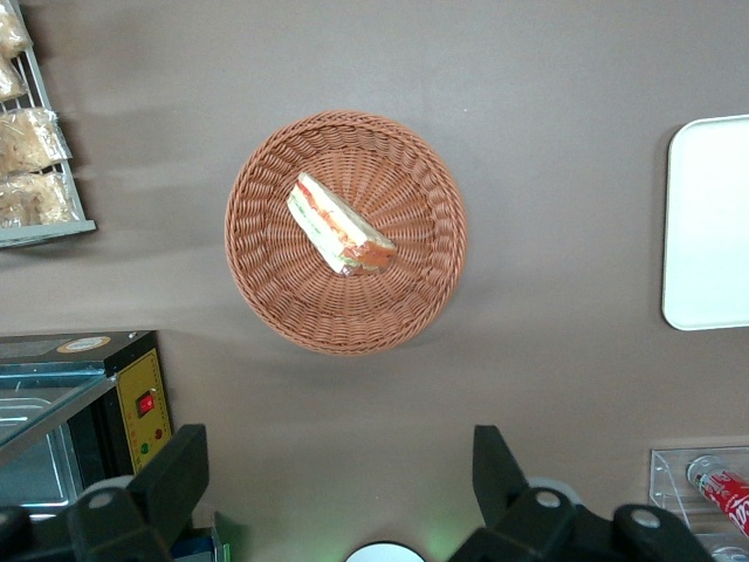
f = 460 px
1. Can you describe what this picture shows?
A robot gripper's camera looks down on a grey surface with food in a basket, a white tray, wrapped food on a rack, a dark appliance and a red can.
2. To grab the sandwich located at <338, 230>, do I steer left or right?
left
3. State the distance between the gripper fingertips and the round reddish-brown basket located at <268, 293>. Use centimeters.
roughly 44.3 centimetres
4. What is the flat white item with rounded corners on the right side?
It is a white tray.
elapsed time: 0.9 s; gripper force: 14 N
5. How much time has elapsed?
0.9 s
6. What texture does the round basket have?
It has a woven, wicker-like texture.
